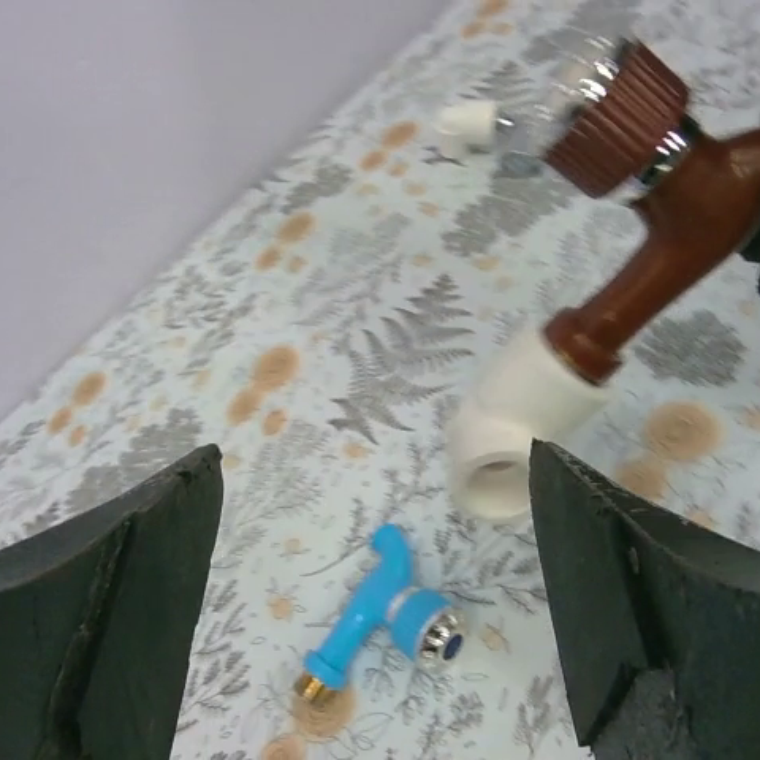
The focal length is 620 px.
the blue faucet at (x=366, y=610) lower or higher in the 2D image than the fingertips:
Lower
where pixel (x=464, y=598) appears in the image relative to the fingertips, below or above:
Below
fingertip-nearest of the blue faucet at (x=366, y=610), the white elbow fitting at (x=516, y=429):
The white elbow fitting
